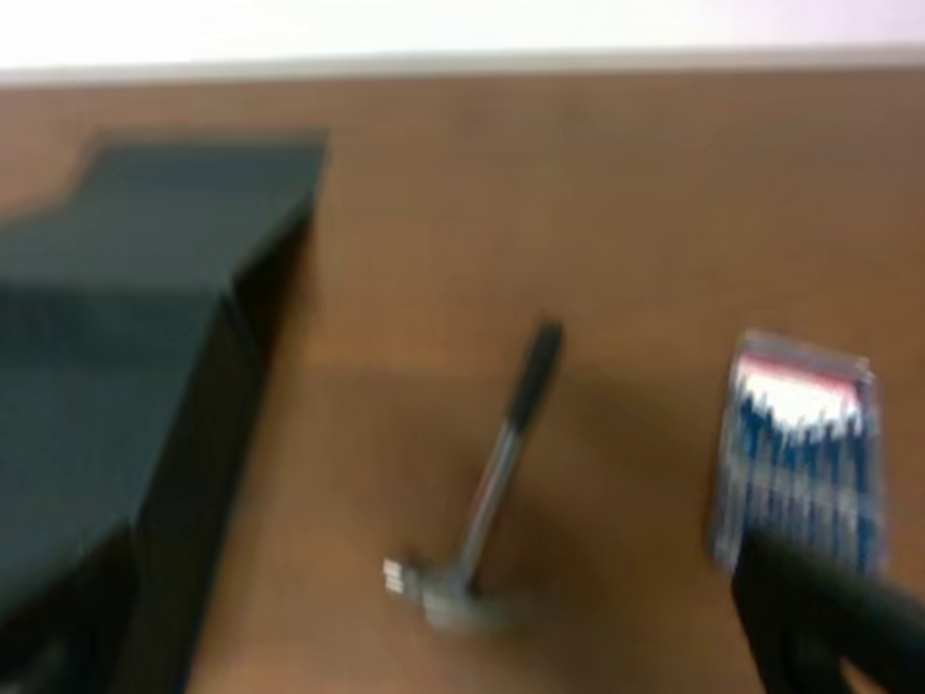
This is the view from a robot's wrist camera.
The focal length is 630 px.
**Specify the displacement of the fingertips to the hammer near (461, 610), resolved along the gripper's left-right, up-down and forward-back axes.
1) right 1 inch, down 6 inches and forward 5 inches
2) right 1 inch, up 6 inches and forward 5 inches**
1

